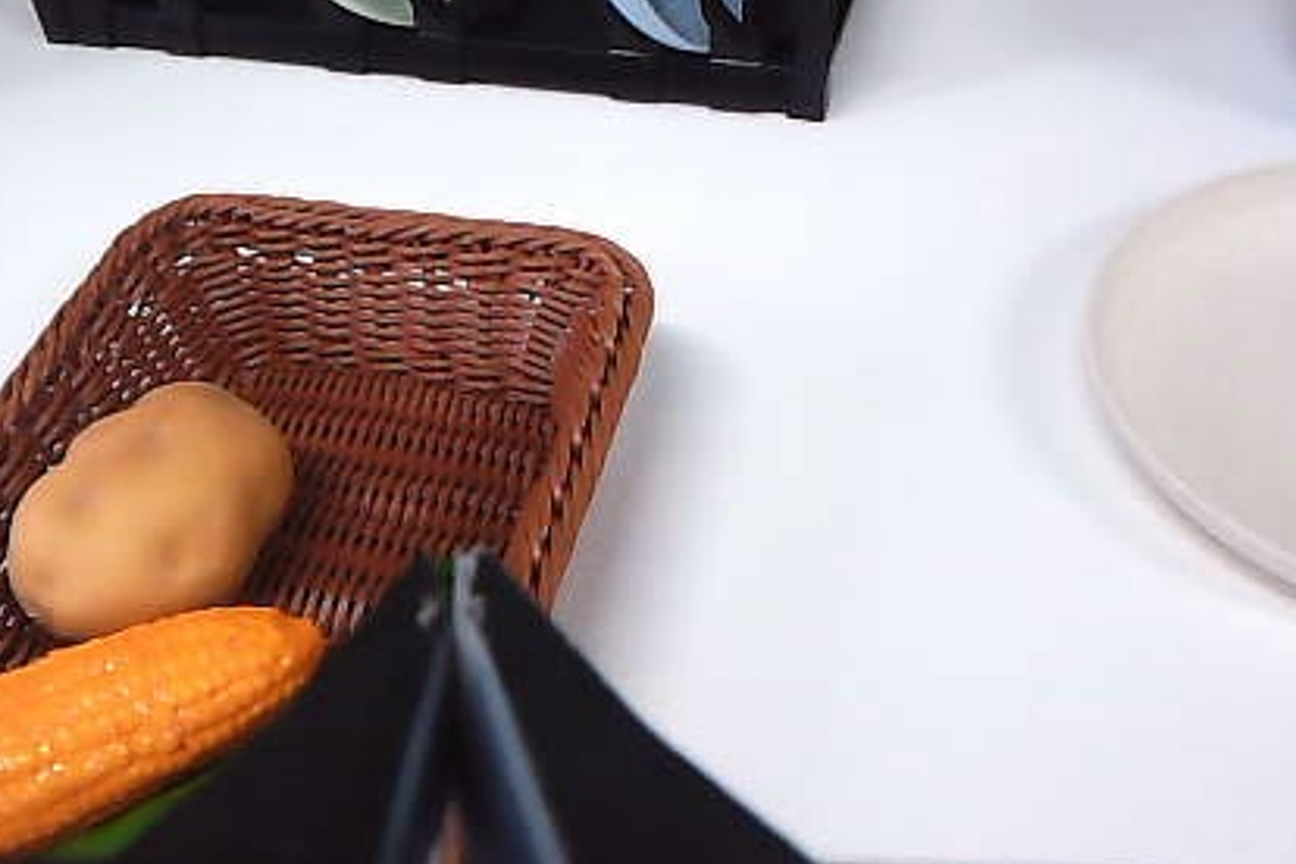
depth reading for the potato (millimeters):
391
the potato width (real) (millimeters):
84
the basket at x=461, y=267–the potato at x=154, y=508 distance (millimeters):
135
